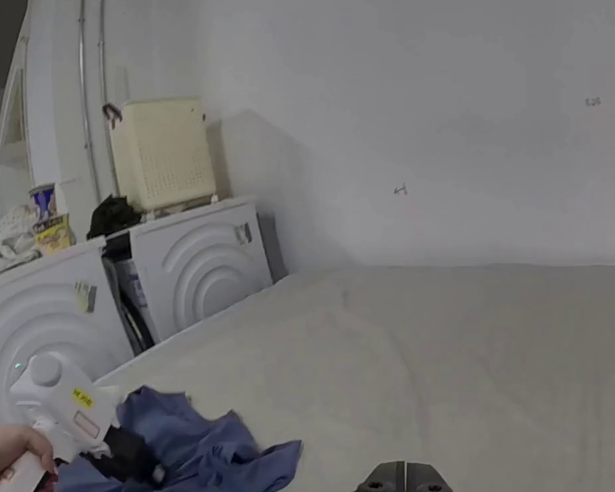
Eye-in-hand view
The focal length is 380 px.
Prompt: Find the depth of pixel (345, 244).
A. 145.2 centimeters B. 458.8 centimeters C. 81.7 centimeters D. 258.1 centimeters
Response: A

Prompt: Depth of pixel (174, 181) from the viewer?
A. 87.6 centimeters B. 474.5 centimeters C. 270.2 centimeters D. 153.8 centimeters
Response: D

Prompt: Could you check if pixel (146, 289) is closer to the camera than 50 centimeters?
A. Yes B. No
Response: B

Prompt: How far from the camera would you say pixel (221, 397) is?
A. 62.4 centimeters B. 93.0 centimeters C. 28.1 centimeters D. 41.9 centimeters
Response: A

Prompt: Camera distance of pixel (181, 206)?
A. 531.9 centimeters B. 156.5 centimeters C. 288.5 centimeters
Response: B

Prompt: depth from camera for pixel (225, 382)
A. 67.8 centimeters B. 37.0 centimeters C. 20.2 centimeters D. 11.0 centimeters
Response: A

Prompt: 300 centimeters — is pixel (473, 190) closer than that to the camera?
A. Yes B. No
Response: A

